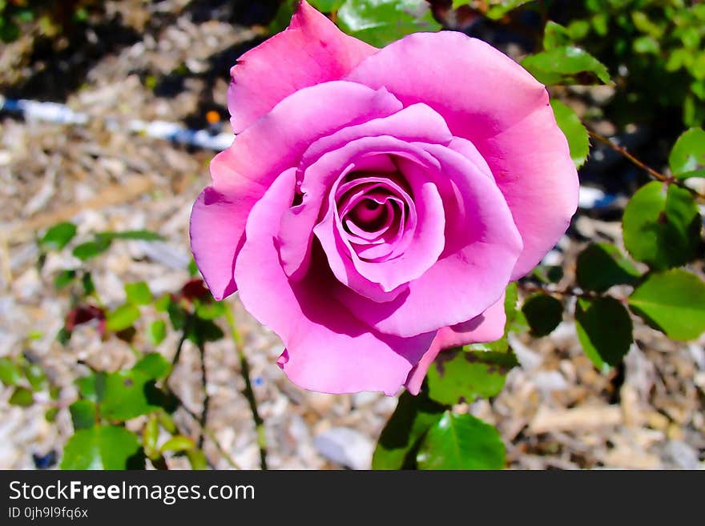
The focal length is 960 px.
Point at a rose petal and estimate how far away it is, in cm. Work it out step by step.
Pixel: (489, 125)
Edges: (410, 36), (569, 218)
Span in the image = √((569 − 410)² + (218 − 36)²) = 242 px
Physical span ≈ 6.3 cm
Distance from the camera = focal length × physical span ÷ span in the image = 960 × 6.3 ÷ 242 = 25.0 cm
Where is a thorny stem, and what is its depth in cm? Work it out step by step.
Pixel: (247, 385)
Edges: (227, 303), (265, 468)
Span in the image = √((265 − 227)² + (468 − 303)²) = 169 px
Physical span ≈ 7.2 cm
Distance from the camera = focal length × physical span ÷ span in the image = 960 × 7.2 ÷ 169 = 40.9 cm
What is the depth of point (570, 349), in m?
0.505
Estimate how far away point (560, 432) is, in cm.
48.2
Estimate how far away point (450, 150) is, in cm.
23.7
